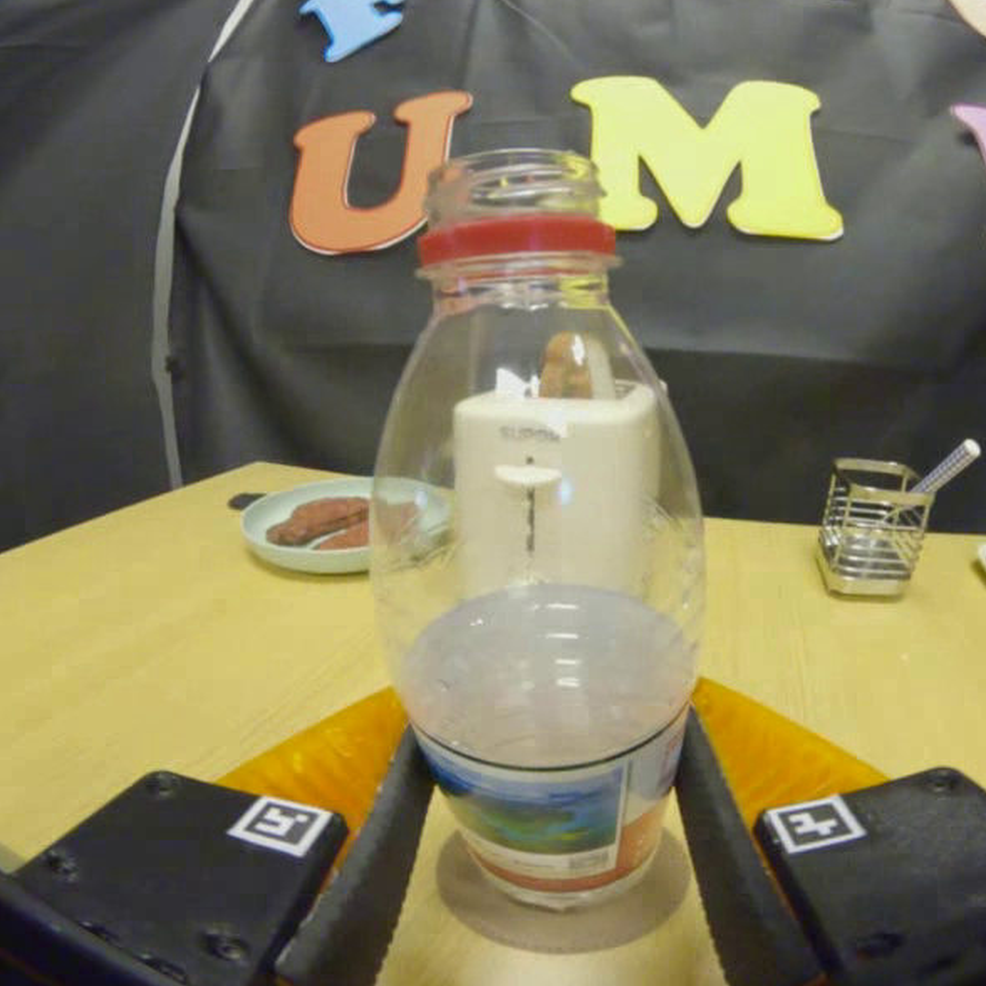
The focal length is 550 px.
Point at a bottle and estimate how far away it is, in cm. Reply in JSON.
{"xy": [539, 532], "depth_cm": 8.4}
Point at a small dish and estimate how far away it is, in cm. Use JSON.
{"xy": [337, 562], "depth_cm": 39.7}
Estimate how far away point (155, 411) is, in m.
0.807
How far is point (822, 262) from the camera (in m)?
0.531
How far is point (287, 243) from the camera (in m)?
0.737
